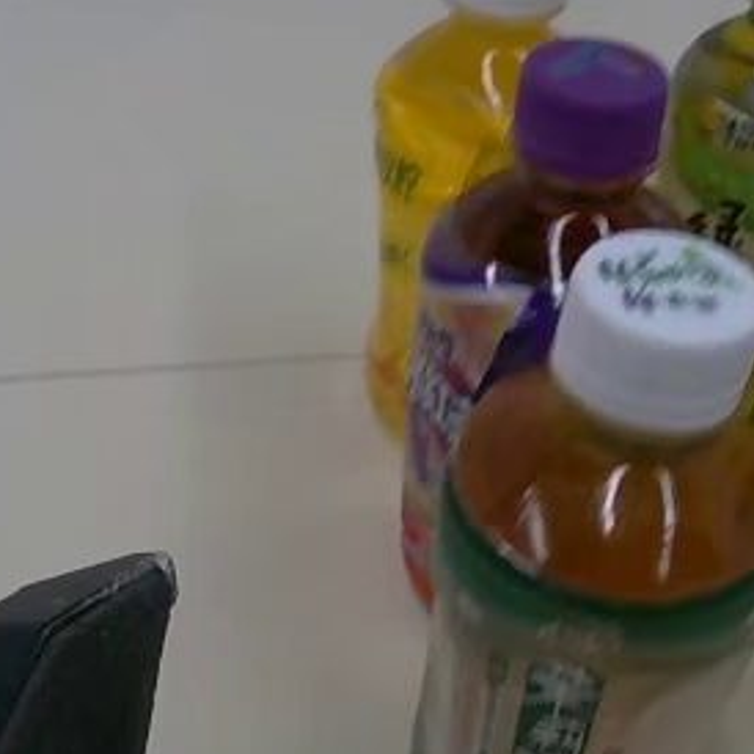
**Question:** Does the white screw cap near x=659, y=337 stretch wider than 1 centimetre?
(A) Yes (B) No
**Answer:** A

**Question:** From the camera, how far is the white screw cap near x=659, y=337?
(A) 7 centimetres (B) 5 centimetres (C) 16 centimetres (D) 10 centimetres
**Answer:** C

